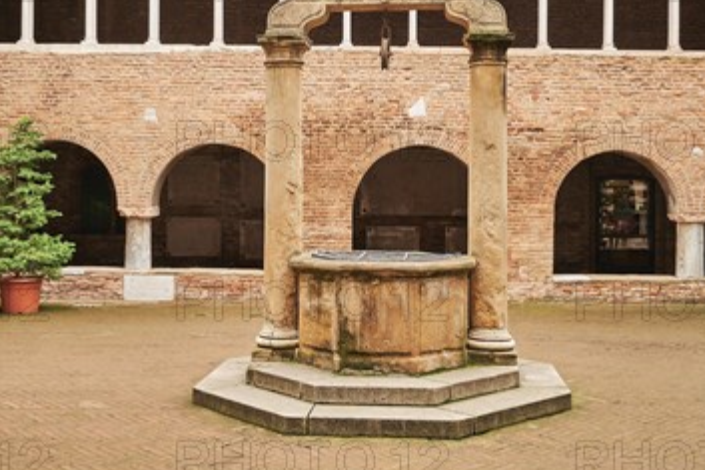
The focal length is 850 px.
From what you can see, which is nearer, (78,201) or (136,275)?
(136,275)

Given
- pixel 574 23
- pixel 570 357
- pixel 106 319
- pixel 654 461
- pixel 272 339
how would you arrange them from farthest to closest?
pixel 574 23 > pixel 106 319 > pixel 570 357 > pixel 272 339 > pixel 654 461

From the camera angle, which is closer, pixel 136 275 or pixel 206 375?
pixel 206 375

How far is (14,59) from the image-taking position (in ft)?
56.1

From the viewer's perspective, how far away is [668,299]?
1693 centimetres

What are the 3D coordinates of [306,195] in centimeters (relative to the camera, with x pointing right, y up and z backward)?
(-91, 80, -1691)

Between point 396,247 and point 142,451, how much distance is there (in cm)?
1506

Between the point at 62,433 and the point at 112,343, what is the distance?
4.92m

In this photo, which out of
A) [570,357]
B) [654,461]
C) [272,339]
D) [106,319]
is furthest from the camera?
[106,319]

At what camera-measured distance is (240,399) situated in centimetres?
803

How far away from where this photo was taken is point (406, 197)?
70.9 ft

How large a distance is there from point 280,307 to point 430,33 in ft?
41.6

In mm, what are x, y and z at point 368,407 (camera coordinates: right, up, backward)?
(146, -1535, -7736)

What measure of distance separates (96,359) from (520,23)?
12.9 metres

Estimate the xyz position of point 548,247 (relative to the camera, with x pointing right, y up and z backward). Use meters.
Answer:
(3.90, -0.23, -16.96)

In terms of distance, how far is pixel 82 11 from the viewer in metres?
19.8

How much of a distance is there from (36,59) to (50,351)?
7638 millimetres

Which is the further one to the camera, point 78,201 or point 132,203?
point 78,201

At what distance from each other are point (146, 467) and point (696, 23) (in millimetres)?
17568

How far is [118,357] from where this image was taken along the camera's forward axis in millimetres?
11275

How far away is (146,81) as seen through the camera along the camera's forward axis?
1688 cm

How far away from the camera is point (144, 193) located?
670 inches

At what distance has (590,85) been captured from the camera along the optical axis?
16.7 meters
